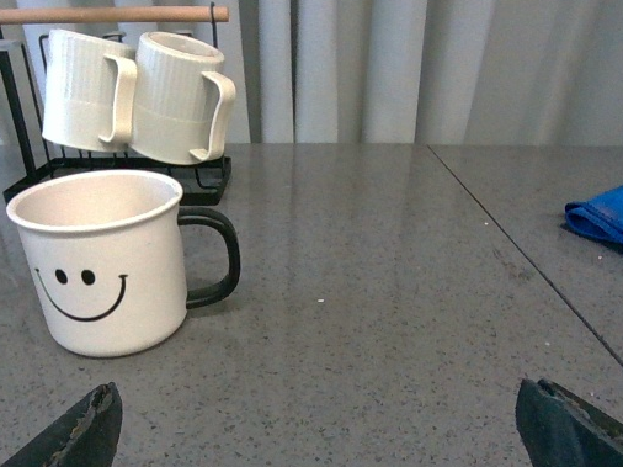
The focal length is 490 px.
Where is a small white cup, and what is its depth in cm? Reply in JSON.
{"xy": [89, 85], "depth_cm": 43.3}
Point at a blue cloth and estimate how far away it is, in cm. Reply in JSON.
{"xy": [621, 216], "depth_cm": 39.7}
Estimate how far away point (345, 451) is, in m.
0.226
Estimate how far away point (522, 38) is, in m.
0.650
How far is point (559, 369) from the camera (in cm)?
27.4
